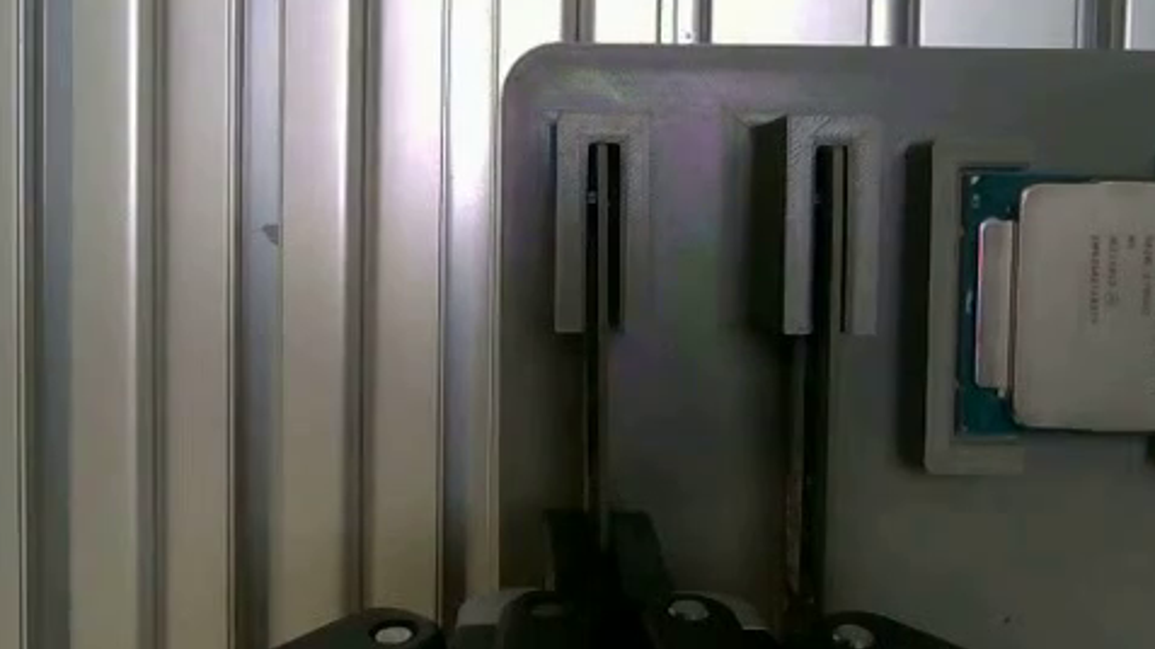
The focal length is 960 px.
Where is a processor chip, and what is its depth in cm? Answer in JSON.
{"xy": [1129, 265], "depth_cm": 15.8}
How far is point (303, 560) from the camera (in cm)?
18.3
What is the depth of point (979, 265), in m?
0.160
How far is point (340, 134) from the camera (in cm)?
18.1
